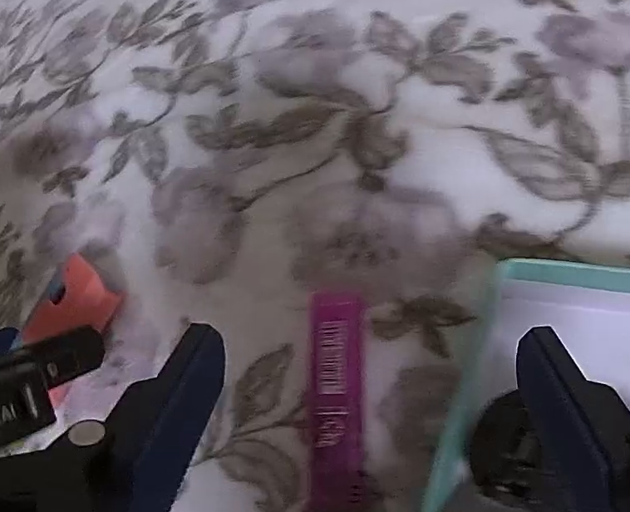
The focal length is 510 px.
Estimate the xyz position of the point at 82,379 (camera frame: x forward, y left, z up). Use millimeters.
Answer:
(214, 107, -59)

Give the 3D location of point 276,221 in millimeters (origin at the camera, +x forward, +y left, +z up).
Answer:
(220, 17, 15)

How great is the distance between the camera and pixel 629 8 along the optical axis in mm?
212

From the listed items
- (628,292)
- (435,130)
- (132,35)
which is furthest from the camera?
(132,35)

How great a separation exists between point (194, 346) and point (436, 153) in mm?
143

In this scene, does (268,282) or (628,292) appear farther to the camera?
(268,282)

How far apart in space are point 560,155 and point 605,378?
93 millimetres

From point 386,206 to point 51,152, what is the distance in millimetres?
215

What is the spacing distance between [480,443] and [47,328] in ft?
0.599

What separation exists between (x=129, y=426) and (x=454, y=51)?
0.728ft

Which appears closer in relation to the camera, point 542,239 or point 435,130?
point 542,239

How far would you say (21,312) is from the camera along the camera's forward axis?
0.792ft

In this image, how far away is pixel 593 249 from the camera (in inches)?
6.85

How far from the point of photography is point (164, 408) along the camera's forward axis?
0.285 ft

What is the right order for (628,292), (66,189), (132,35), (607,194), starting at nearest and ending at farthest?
(628,292)
(607,194)
(66,189)
(132,35)

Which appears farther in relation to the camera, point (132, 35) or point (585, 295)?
point (132, 35)

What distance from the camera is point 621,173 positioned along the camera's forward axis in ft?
0.587

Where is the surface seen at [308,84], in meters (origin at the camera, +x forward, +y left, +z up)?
(0.243, 0.004, 0.084)

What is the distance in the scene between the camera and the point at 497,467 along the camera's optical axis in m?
0.134

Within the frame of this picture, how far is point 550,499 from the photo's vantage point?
124mm

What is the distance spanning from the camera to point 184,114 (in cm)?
25.9

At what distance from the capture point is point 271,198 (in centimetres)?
22.5

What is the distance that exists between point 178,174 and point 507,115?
0.523 ft
